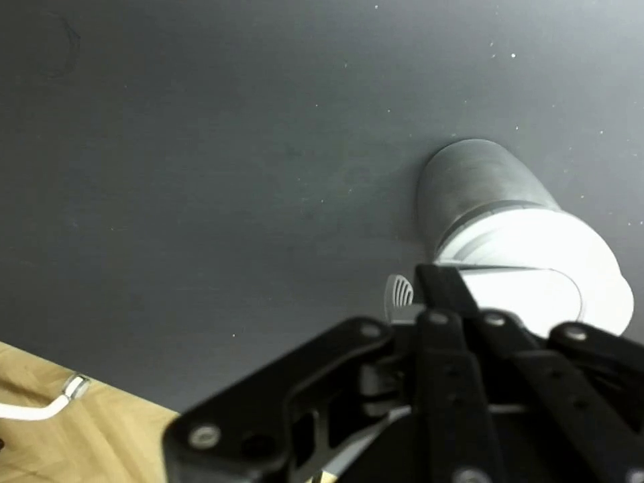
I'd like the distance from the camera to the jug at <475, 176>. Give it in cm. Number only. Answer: 32.7
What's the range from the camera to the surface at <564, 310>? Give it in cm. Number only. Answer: 23.4
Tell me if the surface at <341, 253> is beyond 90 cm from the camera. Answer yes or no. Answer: no
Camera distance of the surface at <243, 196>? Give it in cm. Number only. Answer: 49.5
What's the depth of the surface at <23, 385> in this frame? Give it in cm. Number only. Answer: 166.1
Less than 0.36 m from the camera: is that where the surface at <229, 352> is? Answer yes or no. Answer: no
